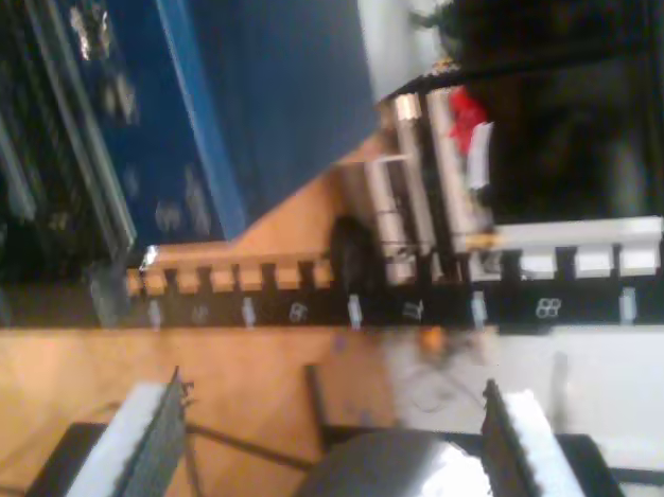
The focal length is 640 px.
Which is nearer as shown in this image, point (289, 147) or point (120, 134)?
point (120, 134)

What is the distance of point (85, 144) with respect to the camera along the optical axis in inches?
10.20

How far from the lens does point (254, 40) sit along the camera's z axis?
259 mm

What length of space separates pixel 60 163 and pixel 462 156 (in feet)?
2.104

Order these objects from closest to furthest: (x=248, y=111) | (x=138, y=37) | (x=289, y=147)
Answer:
(x=138, y=37), (x=248, y=111), (x=289, y=147)

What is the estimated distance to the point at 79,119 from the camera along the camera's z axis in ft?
0.833

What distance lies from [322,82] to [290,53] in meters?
0.031

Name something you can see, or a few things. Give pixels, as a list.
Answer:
- perforated black rack rail (310, 304)

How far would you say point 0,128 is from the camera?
0.273 meters

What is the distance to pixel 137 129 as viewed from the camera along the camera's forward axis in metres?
0.245

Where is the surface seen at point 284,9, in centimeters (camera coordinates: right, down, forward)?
(-2.0, -10.4, 28.0)

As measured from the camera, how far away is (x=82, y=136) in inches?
10.13

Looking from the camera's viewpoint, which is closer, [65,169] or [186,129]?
[186,129]

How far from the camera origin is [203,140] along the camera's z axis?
0.234 m

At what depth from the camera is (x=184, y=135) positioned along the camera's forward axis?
0.239m

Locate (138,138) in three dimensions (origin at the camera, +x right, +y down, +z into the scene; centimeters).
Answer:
(-7.4, -4.2, 24.7)

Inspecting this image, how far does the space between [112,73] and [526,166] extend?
689 mm

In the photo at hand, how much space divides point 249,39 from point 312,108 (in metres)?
0.054
